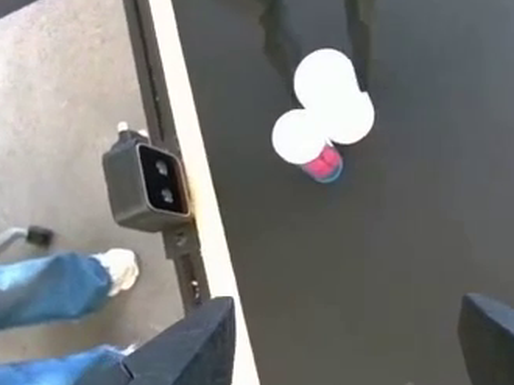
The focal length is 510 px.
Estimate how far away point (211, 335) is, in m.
0.083
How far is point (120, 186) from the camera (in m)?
0.285
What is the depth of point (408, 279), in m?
0.291
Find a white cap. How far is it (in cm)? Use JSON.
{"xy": [299, 136], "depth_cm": 25.3}
